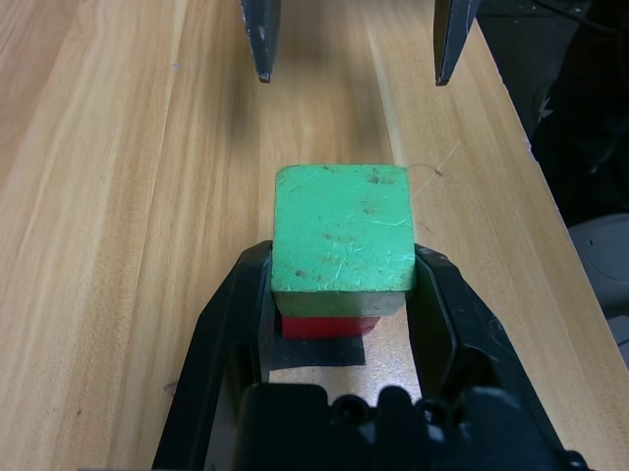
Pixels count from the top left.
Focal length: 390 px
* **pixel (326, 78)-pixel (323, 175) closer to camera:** pixel (323, 175)
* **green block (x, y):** (340, 227)
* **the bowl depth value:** bowl not found
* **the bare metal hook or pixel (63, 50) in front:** not visible
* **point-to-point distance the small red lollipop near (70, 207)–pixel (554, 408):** no small red lollipop in view
